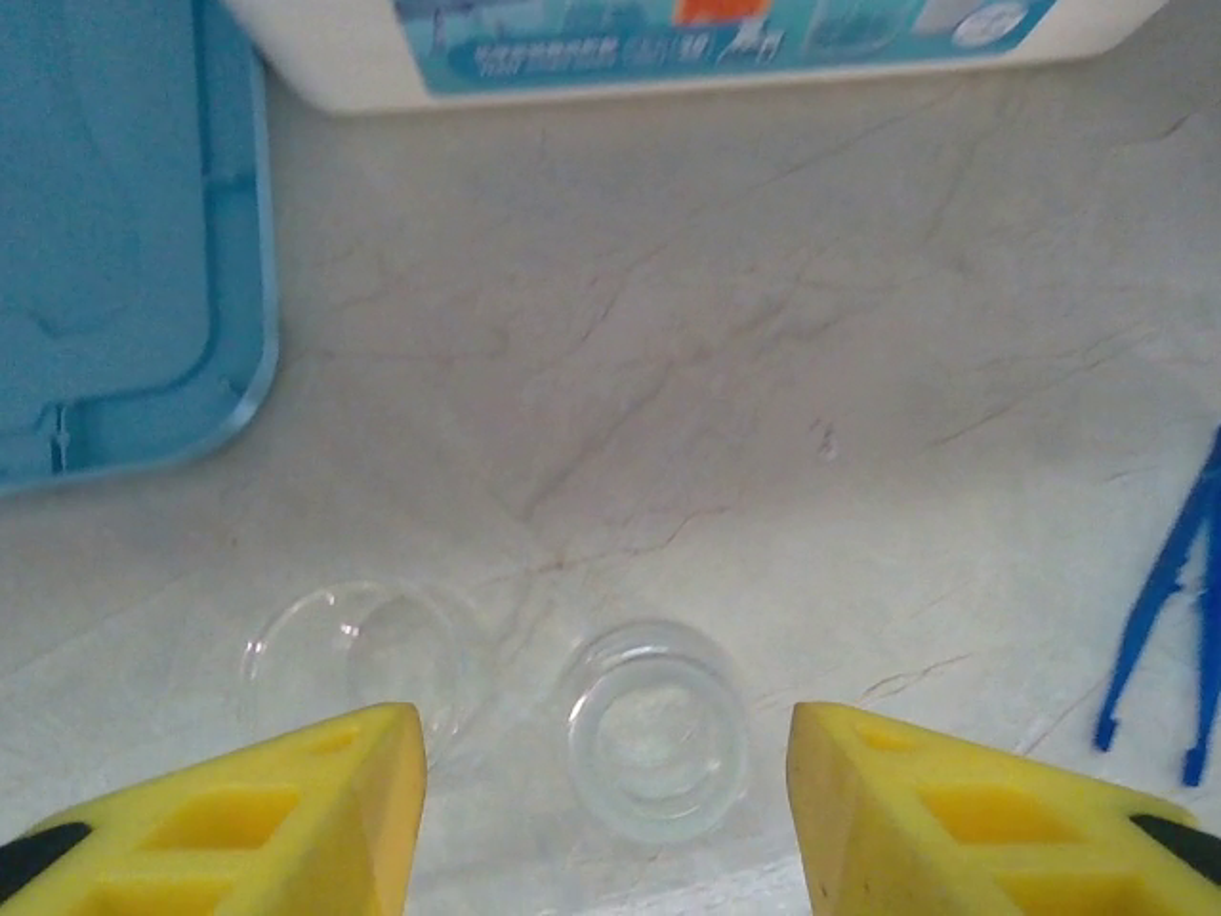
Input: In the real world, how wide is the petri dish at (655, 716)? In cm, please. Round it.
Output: 5 cm
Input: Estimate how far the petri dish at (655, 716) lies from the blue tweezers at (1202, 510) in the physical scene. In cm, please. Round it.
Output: 17 cm
